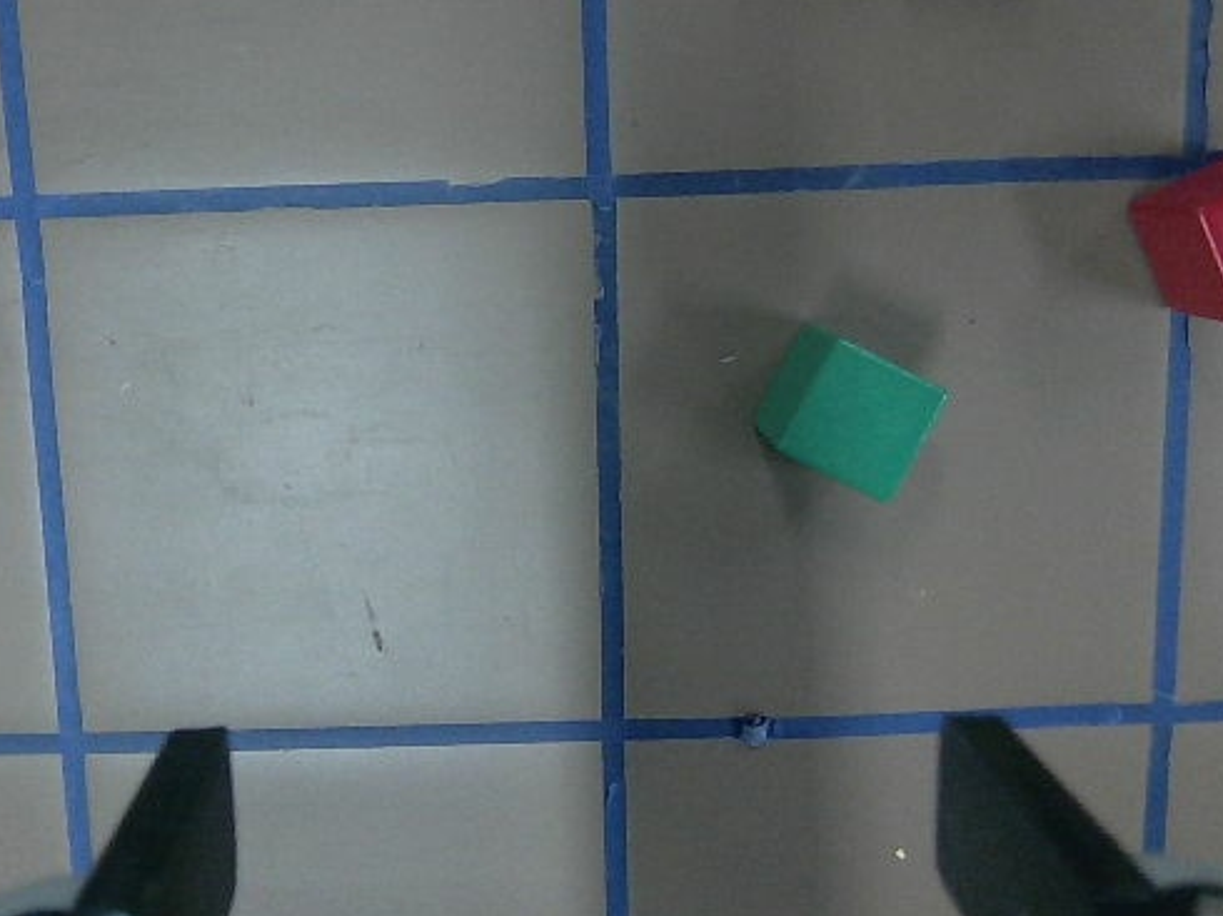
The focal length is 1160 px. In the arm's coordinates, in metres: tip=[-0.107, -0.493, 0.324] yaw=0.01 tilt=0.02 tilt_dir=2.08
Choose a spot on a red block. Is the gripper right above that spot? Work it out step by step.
Red block: at (1209, 228)
Where the gripper would land: (528, 392)
Gap right in the picture ≈ 0.252 m
Gap up in the picture ≈ 0.063 m
Picture right, in the arm's axes = (cos(yaw), sin(yaw)) = (cos(0.01), sin(0.01)) = (1.000, 0.010)
Picture up, in the arm's axes = (-sin(yaw), cos(yaw)) = (-0.010, 1.000)
Move = gap right × picture right + gap up × picture up = 0.252 × (1.000, 0.010) + 0.063 × (-0.010, 1.000) = (0.251, 0.066) m
Target = tip + move = (-0.107, -0.493) + (0.251, 0.066) = (0.144, -0.427) m
Distance to move = √(0.251² + 0.066²) = 0.260 m
Lined up (within 0.02 m)? 0.260 ≥ 0.02, so no
